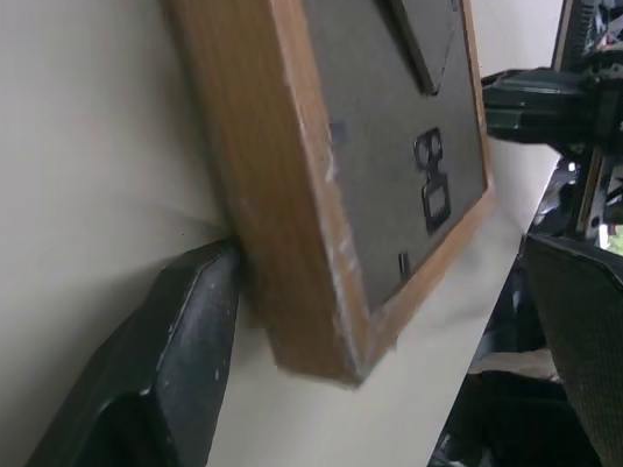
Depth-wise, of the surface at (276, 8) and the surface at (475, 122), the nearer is the surface at (276, 8).
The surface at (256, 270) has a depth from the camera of 3.7in.
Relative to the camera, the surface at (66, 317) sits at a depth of 3.1in.
